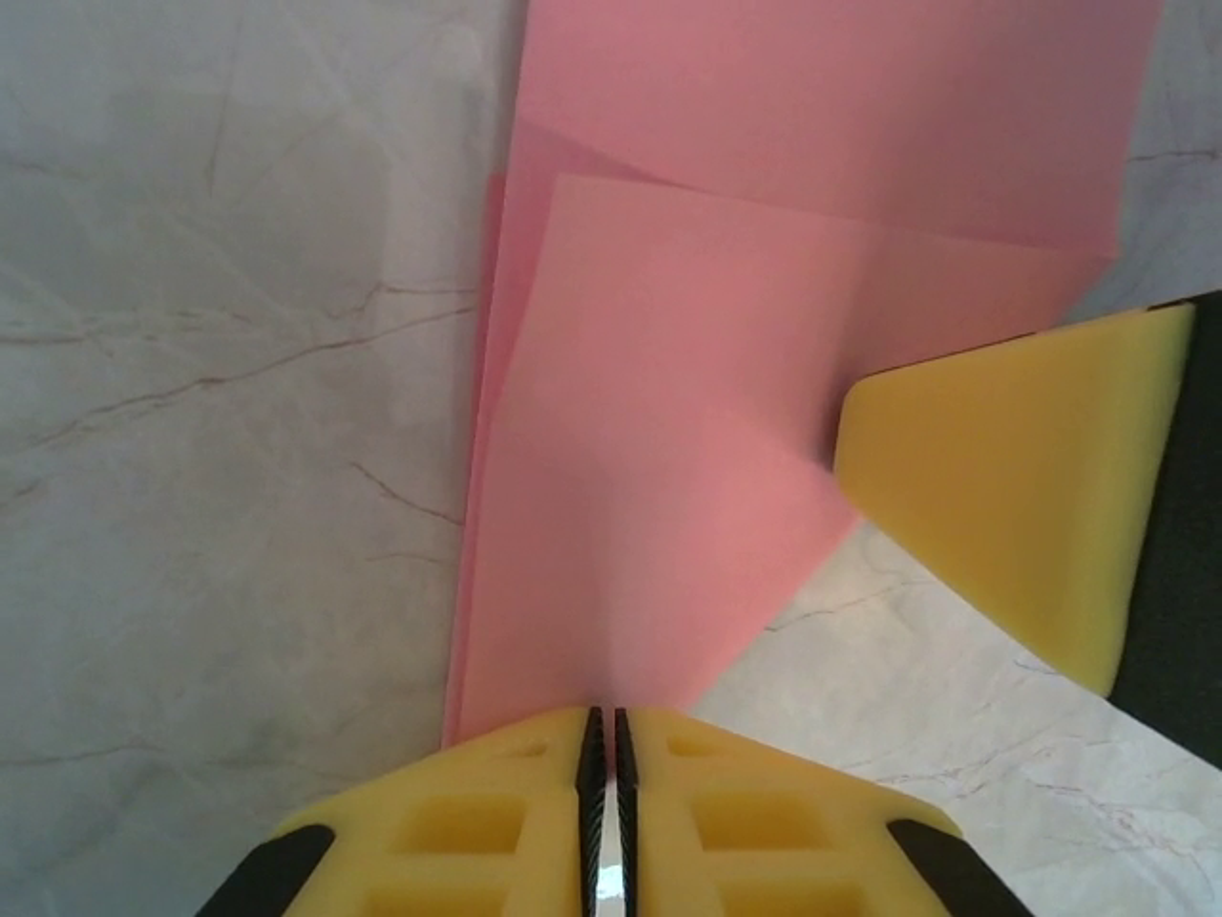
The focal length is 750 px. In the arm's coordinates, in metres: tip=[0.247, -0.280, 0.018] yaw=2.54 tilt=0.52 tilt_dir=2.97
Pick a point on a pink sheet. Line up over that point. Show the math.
Pink sheet: at (684, 335)
Where the gripper would land: (599, 737)
Error right in the image ≈ 0.010 m
Error up in the image ≈ 0.051 m
Image right, in the arm's axes = (cos(yaw), sin(yaw)) = (cos(2.54), sin(2.54)) = (-0.824, 0.566)
Image up, in the arm's axes = (-sin(yaw), cos(yaw)) = (-0.566, -0.824)
Move = error right × image right + error up × image up = 0.010 × (-0.824, 0.566) + 0.051 × (-0.566, -0.824) = (-0.037, -0.036) m
New position = tip + move = (0.247, -0.280) + (-0.037, -0.036) = (0.210, -0.316) m
Length of the move = √((-0.037)² + (-0.036)²) = 0.052 m
Lined up before moving (within 0.02 m)? 0.052 ≥ 0.02, so no
